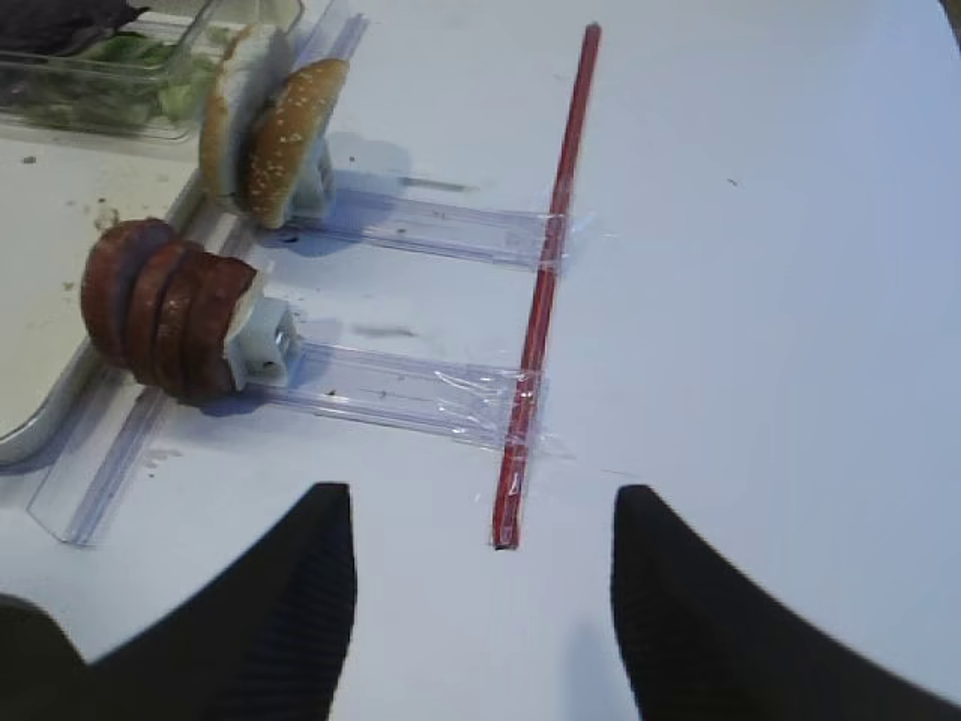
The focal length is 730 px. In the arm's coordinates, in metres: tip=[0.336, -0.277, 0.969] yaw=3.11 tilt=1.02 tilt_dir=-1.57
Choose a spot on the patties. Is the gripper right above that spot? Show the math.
Patties: pixel (167, 308)
Where the gripper would land: below the picture
Offset right in the picture: about -0.129 m
Offset up in the picture: about 0.139 m
Picture right, in the arm's axes = (cos(yaw), sin(yaw)) = (cos(3.11), sin(3.11)) = (-1.000, 0.032)
Picture up, in the arm's axes = (-sin(yaw), cos(yaw)) = (-0.032, -1.000)
Move = offset right * picture right + offset up * picture up = -0.129 * (-1.000, 0.032) + 0.139 * (-0.032, -1.000) = (0.125, -0.143) m
Goal = tip + move = (0.336, -0.277) + (0.125, -0.143) = (0.461, -0.420) m
Distance to move = sqrt(0.125^2 + (-0.143)^2) = 0.190 m
Lined up (within 0.02 m)? 0.190 >= 0.02, so no
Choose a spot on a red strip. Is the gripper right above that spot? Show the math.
Red strip: pixel (548, 256)
Where the gripper would land: below the picture
Offset right in the picture: about 0.029 m
Offset up in the picture: about 0.227 m
Picture right, in the arm's axes = (cos(yaw), sin(yaw)) = (cos(3.11), sin(3.11)) = (-1.000, 0.032)
Picture up, in the arm's axes = (-sin(yaw), cos(yaw)) = (-0.032, -1.000)
Move = offset right * picture right + offset up * picture up = 0.029 * (-1.000, 0.032) + 0.227 * (-0.032, -1.000) = (-0.036, -0.226) m
Goal = tip + move = (0.336, -0.277) + (-0.036, -0.226) = (0.300, -0.503) m
Distance to move = sqrt((-0.036)^2 + (-0.226)^2) = 0.229 m
Lined up (within 0.02 m)? 0.229 >= 0.02, so no
